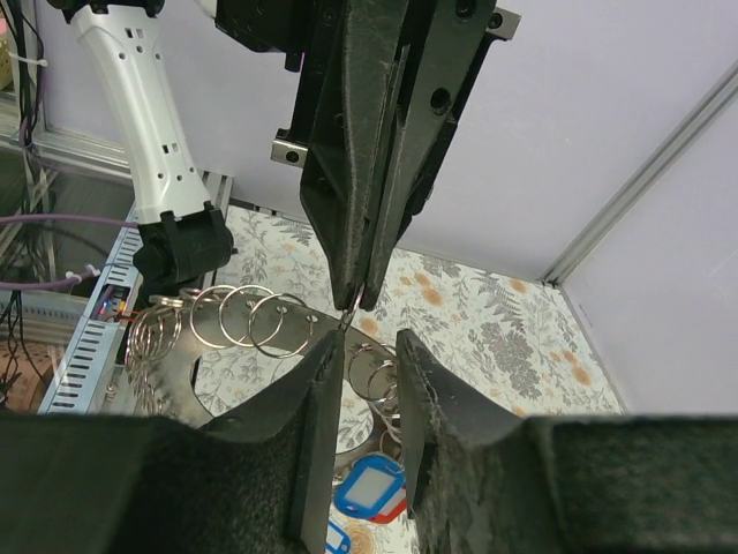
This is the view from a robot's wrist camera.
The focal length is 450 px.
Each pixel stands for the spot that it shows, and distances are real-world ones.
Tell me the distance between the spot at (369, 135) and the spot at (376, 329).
21.0 inches
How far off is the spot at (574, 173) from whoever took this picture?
33.5 inches
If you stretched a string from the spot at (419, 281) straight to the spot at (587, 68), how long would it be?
17.1 inches
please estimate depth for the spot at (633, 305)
33.0 inches
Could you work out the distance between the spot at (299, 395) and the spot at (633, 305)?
35.5 inches
